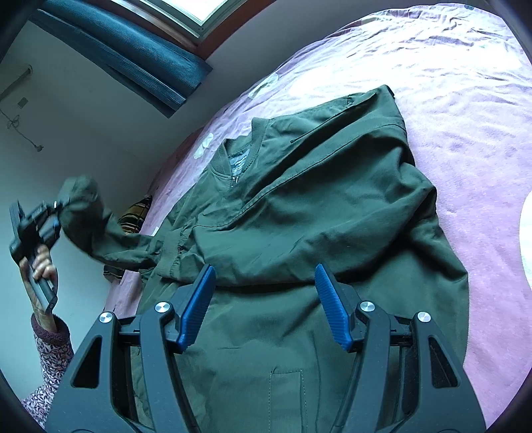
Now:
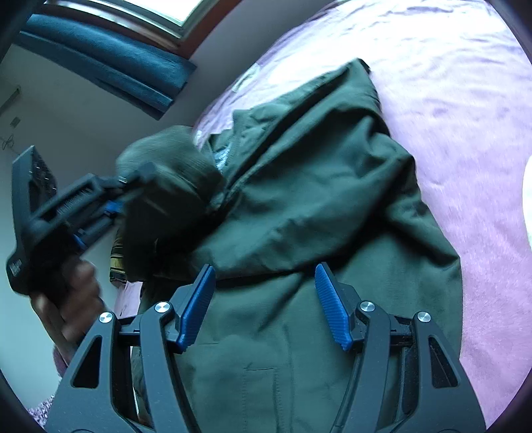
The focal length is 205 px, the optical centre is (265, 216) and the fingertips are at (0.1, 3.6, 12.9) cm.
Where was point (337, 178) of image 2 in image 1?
[368, 199]
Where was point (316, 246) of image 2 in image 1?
[347, 260]
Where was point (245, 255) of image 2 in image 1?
[272, 264]
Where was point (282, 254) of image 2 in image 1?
[312, 265]
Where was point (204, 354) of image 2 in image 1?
[225, 359]
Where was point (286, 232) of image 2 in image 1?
[317, 245]
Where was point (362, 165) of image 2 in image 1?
[392, 190]
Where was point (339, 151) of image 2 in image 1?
[370, 175]
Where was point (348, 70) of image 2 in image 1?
[376, 95]
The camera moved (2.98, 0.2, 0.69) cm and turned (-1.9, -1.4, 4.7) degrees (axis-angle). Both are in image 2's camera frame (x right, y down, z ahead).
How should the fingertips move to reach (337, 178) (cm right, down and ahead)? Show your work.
Match in image 1: (368, 199)
Lens distortion: too large to triangulate
Depth by eye ≈ 13.4 cm
Right of the camera ≈ 5.0 cm
Down from the camera ≈ -2.6 cm
Offset = (right, down, depth) - fingertips = (5.0, -2.6, 13.4) - (0.1, 3.6, 12.9) = (4.9, -6.2, 0.5) cm
Between the fingers? no
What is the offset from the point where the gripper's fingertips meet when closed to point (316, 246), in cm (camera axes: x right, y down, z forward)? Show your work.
Match in image 1: (347, 260)
Lens distortion: too large to triangulate
Depth by eye ≈ 12.6 cm
Right of the camera = (x - centre x) * depth / focal length = (316 - 265) * 12.6 / 205 = 3.1 cm
Down from the camera = (y - centre y) * depth / focal length = (246 - 216) * 12.6 / 205 = 1.8 cm
Offset = (right, down, depth) - fingertips = (3.1, 1.8, 12.6) - (0.1, 3.6, 12.9) = (3.0, -1.8, -0.3) cm
Between the fingers? maybe
